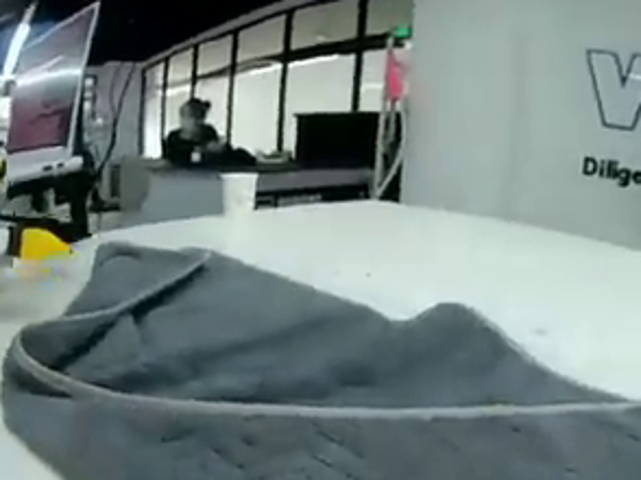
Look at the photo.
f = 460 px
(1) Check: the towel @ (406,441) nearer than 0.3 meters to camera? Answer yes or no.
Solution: Yes.
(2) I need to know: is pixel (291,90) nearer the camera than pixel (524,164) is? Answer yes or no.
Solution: No.
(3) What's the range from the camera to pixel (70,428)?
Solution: 0.20 meters.
